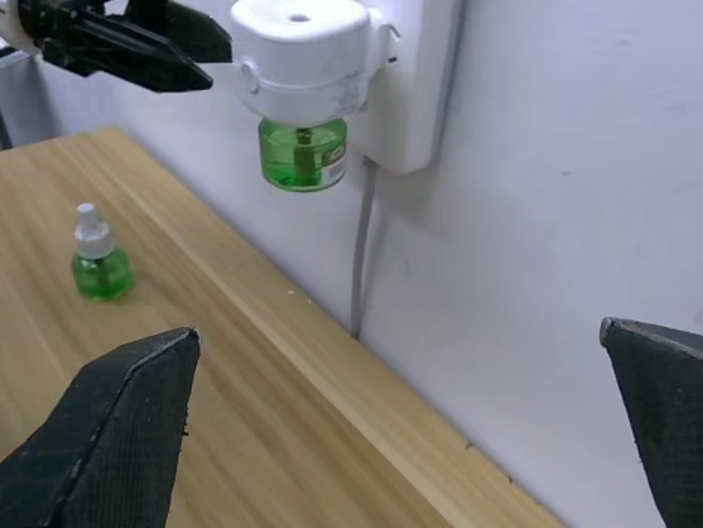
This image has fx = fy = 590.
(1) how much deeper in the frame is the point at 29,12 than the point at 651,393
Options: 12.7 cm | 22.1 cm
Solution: 22.1 cm
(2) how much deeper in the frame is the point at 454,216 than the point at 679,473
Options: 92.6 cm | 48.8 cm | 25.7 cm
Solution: 25.7 cm
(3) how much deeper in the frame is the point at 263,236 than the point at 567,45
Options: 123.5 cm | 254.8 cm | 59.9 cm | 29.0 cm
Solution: 29.0 cm
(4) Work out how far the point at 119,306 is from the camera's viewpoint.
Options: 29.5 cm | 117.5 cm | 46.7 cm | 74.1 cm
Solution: 46.7 cm
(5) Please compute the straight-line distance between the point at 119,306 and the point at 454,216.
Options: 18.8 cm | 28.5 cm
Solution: 28.5 cm
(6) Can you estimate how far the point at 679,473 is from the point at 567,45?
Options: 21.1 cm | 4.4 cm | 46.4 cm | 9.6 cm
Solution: 21.1 cm
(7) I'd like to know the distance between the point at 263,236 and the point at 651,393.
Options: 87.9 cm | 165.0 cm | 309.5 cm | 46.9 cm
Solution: 46.9 cm
